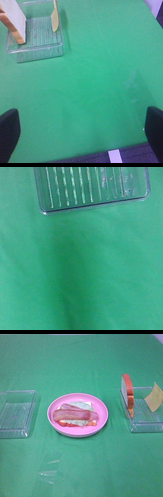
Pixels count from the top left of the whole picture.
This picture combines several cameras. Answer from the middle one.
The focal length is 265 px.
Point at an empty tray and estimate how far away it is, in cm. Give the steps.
Position in the image: (92, 180)
Edges: (35, 184), (147, 168)
Apparent size = sqrt((147 - 35)^2 + (184 - 168)^2) = 113 px
Actual size ≈ 15.5 cm
Distance = focal length * actual size / apparent size = 265 * 15.5 / 113 = 36.3 cm
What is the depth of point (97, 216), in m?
0.369
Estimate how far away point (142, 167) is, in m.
0.367
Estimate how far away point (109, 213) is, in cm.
36.9
